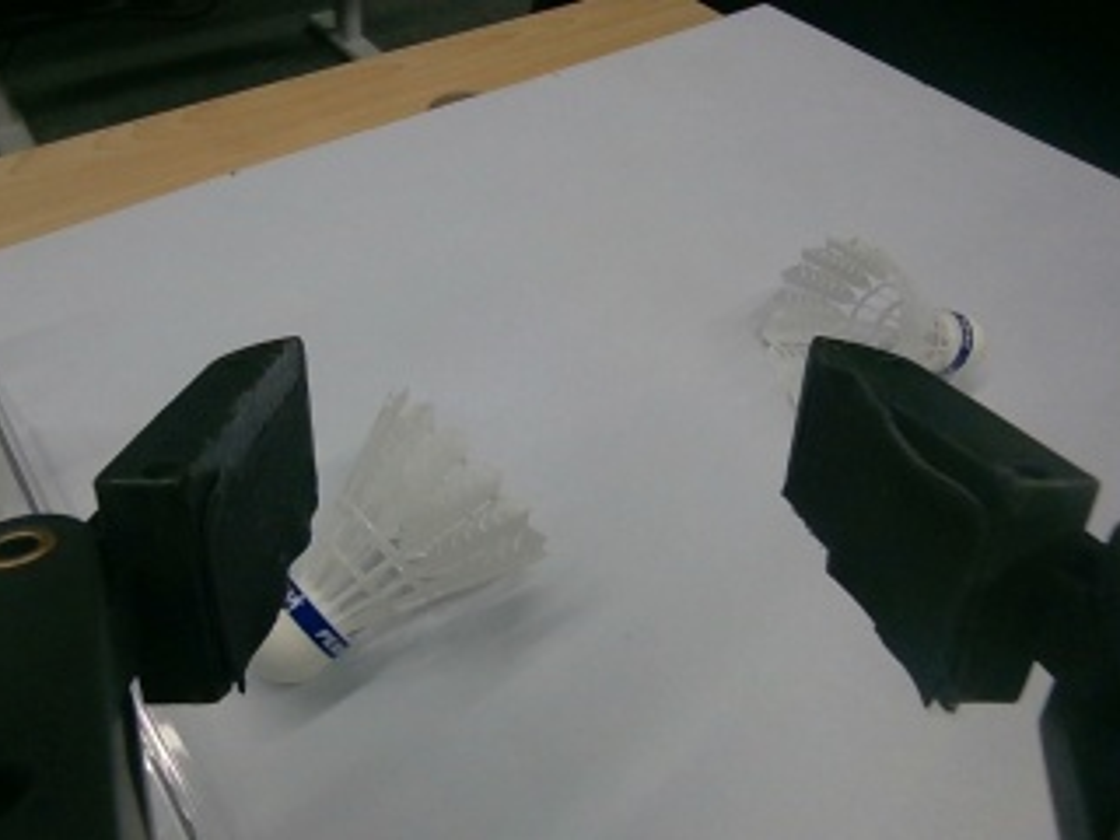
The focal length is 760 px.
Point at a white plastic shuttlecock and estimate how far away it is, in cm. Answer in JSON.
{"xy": [848, 299], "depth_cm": 29.5}
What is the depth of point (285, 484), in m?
0.09
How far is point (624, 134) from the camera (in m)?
0.41
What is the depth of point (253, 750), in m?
0.20
